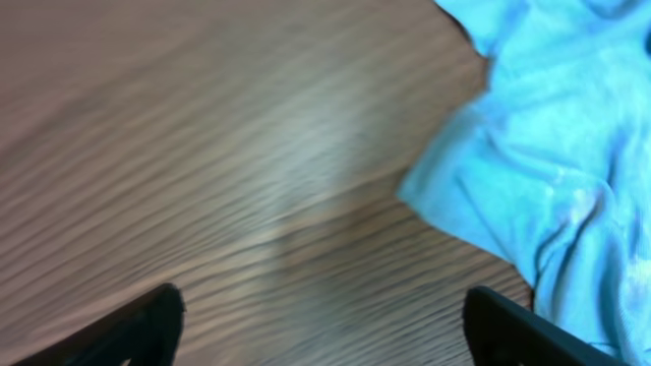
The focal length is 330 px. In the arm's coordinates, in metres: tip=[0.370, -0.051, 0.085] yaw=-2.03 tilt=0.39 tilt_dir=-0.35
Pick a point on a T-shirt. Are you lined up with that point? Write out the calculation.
T-shirt: pixel (550, 153)
Going straight down, the gripper lands at: (330, 236)
Offset right in the picture ≈ 0.118 m
Offset up in the picture ≈ 0.048 m
Picture right, in the arm's axes = (cos(yaw), sin(yaw)) = (cos(-2.03), sin(-2.03)) = (-0.443, -0.896)
Picture up, in the arm's axes = (-sin(yaw), cos(yaw)) = (0.896, -0.443)
Move = offset right · picture right + offset up · picture up = 0.118 · (-0.443, -0.896) + 0.048 · (0.896, -0.443) = (-0.009, -0.127) m
Goal = tip + move = (0.370, -0.051) + (-0.009, -0.127) = (0.361, -0.178) m
Distance to move = √((-0.009)² + (-0.127)²) = 0.127 m
Lined up (within 0.02 m)? 0.127 ≥ 0.02, so no
